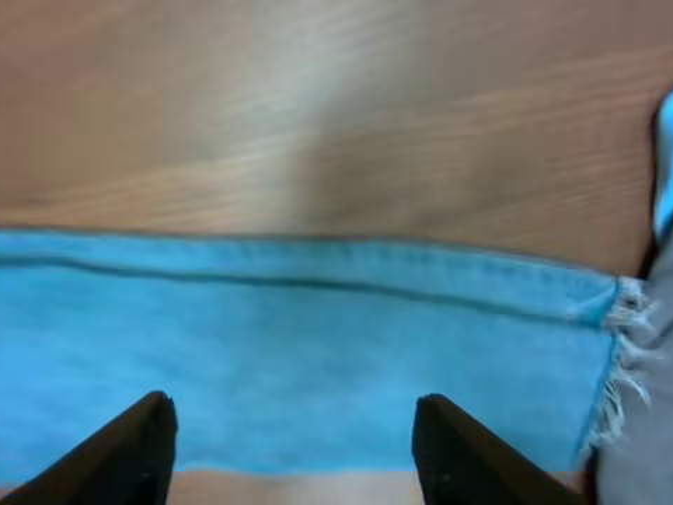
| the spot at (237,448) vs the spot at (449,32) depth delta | 0.079m |
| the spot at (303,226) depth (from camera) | 0.329m |
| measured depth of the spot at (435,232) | 0.332m |
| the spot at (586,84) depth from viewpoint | 0.309m |
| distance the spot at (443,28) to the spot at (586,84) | 0.100m |
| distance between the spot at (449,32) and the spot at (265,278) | 0.208m |
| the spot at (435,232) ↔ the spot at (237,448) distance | 0.240m |
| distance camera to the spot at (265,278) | 0.339m |
